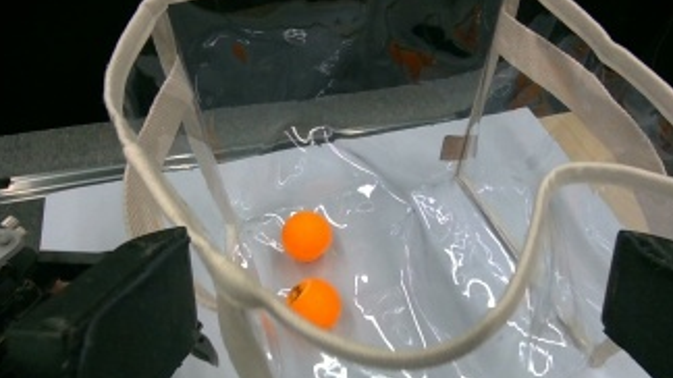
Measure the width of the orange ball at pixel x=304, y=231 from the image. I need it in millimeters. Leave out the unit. 39
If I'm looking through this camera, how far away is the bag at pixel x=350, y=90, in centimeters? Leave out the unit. 36.9
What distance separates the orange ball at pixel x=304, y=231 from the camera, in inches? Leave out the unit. 14.3
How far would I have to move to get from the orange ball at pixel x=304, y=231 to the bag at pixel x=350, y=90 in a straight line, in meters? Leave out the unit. 0.121
